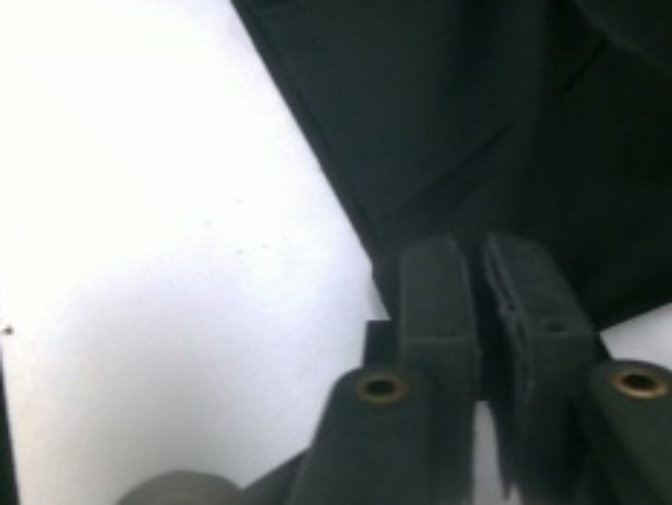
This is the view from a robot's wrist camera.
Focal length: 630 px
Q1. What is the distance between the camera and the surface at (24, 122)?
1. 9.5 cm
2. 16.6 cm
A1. 2. 16.6 cm

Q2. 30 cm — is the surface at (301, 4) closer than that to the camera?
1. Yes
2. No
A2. 1. Yes

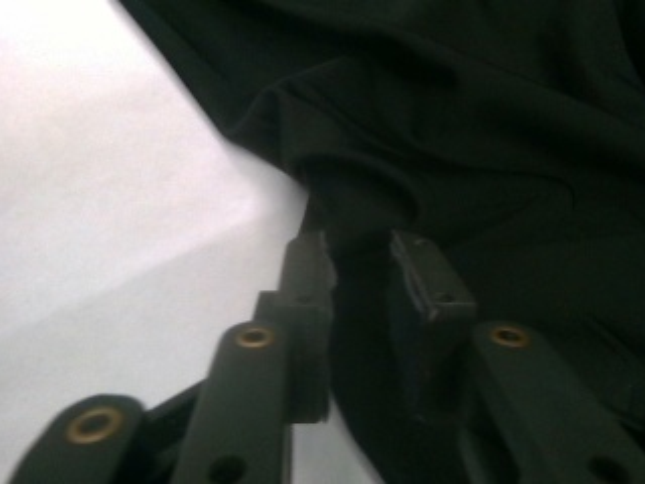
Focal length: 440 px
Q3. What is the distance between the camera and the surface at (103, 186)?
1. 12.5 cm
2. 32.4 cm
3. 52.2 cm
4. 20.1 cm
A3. 1. 12.5 cm

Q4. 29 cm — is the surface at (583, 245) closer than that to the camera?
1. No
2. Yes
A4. 2. Yes

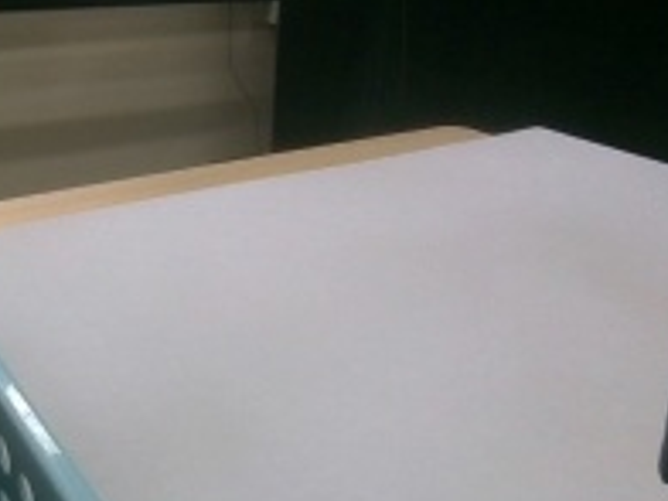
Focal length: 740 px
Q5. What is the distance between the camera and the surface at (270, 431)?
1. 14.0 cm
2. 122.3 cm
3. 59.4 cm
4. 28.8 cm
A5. 4. 28.8 cm

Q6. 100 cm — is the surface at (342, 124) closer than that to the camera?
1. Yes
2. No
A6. 2. No

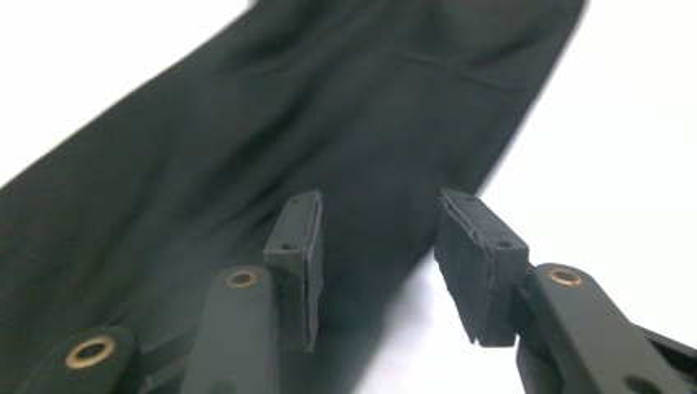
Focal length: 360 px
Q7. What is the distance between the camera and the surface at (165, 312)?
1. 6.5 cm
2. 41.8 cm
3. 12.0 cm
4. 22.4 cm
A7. 3. 12.0 cm

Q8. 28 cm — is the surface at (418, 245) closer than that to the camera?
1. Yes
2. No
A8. 1. Yes

